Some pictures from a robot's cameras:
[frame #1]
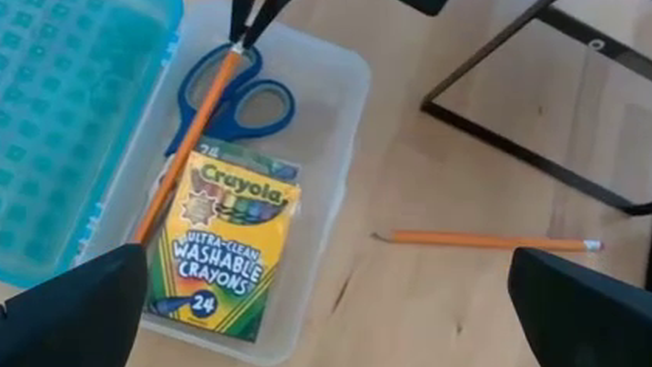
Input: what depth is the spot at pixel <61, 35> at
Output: 32.2 cm
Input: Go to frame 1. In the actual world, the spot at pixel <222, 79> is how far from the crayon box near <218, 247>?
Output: 10.8 cm
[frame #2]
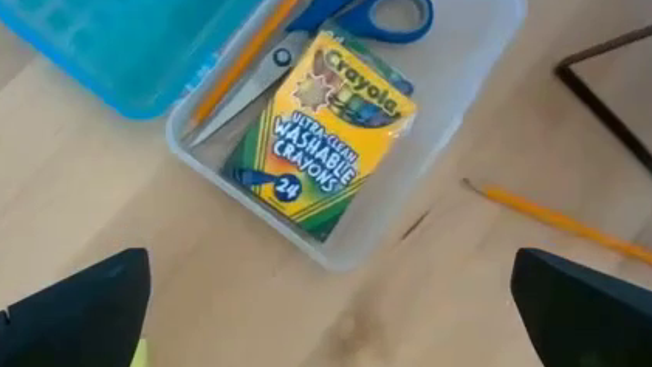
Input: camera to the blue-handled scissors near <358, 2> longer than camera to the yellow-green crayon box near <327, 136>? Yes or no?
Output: Yes
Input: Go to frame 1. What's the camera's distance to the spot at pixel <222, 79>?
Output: 31.9 cm
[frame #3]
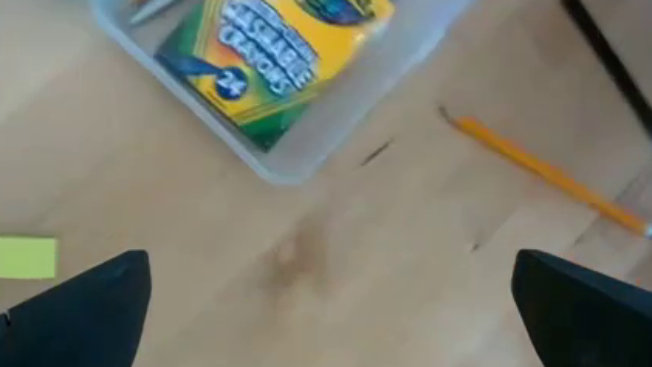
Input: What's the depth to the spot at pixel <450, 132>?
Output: 31.3 cm
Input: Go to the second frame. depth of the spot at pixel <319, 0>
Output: 31.8 cm
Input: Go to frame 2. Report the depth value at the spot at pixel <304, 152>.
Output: 28.0 cm
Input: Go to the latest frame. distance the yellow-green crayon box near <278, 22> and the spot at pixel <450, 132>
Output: 13.2 cm
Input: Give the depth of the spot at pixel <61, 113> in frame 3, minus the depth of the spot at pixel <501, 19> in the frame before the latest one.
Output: -10.5 cm
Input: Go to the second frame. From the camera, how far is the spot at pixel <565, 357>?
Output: 9.0 cm
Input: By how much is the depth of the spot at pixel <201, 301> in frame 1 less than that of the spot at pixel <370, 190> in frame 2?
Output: 4.7 cm
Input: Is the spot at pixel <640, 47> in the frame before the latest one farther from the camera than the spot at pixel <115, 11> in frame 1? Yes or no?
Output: Yes
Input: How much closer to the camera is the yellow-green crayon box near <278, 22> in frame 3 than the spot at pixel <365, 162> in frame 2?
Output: 5.2 cm
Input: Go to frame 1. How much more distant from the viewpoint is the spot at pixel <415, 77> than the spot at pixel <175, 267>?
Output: 13.0 cm
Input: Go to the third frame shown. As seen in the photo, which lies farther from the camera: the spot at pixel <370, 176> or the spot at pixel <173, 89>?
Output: The spot at pixel <370, 176>
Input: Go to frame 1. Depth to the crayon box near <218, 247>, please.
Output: 29.0 cm
